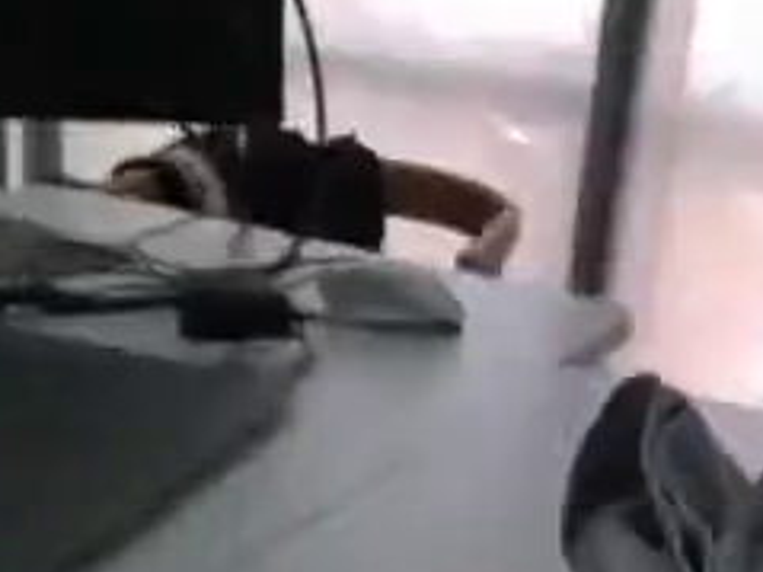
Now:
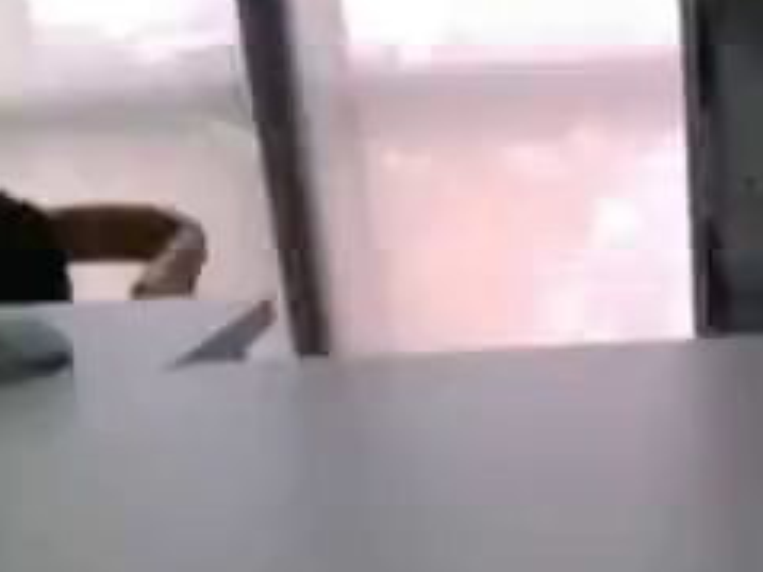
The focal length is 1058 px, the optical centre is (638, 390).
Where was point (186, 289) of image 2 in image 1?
[496, 268]
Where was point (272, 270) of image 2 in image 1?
[563, 268]
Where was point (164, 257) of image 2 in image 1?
[487, 234]
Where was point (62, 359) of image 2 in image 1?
[453, 327]
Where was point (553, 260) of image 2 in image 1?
out of view
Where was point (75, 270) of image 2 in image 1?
[391, 221]
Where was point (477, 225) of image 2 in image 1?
out of view
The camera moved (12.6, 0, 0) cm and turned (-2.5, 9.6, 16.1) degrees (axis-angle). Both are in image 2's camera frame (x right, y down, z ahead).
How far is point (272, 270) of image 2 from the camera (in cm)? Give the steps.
Same point in image 1: (563, 268)
Lens distortion: small
Corrected for the turn = (563, 268) rotated by (2.5, -9.6, -16.1) degrees = (343, 269)
Disparity in x = 343 - 272 = 71 px
Pixels from centre = 343 - 638 = -295 px
Depth = (focal length × move right - pixels from centre × move ahead) / disparity = (1058 × 12.6 - (-295) × 0) / 71 = (13330.8 - 0) / 71 = 13330.8 / 71 = 187.8 cm
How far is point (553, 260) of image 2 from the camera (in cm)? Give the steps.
Same point in image 1: out of view, so can't triangulate
Estimated depth ≈ 180.2 cm
